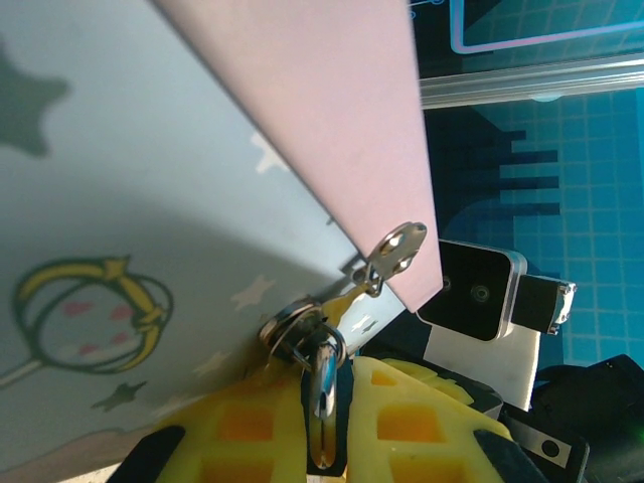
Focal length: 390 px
1. What is the distance between the camera and the point at <576, 102>? Answer in centimeters.
61.8
2. Find the depth of the point at <335, 270>. Answer in centimeters.
7.3
3. Estimate the distance between the camera and the point at <347, 82>. Answer in centimeters.
4.5
4. I want the depth gap: how far behind the point at <468, 412> is the point at <461, 122>? Answer in centimeters.
60.6
5. Taking depth into account, what's the distance between the point at <335, 270> and the point at <220, 244>? Answer in centimeters.
2.7
6. Is the point at <212, 415> more than 3 centimeters from where the picture was taken? (yes/no)
Yes.
